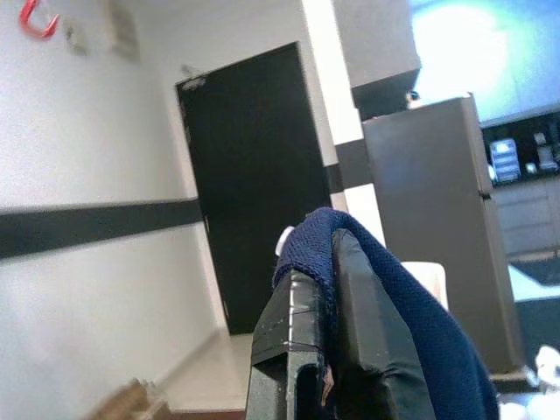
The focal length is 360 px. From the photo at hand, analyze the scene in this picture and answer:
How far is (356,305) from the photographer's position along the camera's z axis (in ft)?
0.230

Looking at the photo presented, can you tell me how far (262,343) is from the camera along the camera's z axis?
69 millimetres

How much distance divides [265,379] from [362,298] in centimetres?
2.4

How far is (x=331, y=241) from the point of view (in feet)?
0.311

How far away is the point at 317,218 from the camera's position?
103mm

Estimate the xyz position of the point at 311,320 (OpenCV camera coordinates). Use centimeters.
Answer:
(0.6, 2.2, 6.8)

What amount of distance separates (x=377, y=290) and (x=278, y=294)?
2.1 centimetres

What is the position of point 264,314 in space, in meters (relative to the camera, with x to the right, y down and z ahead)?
(-0.004, 0.023, 0.076)

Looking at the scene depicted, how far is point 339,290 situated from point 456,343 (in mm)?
54

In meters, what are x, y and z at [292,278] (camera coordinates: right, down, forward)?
(0.002, 0.015, 0.077)

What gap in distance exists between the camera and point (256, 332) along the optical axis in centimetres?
7.4

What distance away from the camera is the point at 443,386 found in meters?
0.104

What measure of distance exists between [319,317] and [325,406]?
0.051ft

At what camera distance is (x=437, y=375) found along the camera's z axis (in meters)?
0.104

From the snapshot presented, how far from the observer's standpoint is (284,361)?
2.50 inches

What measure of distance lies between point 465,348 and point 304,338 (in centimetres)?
6.7

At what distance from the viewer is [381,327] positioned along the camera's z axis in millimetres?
67
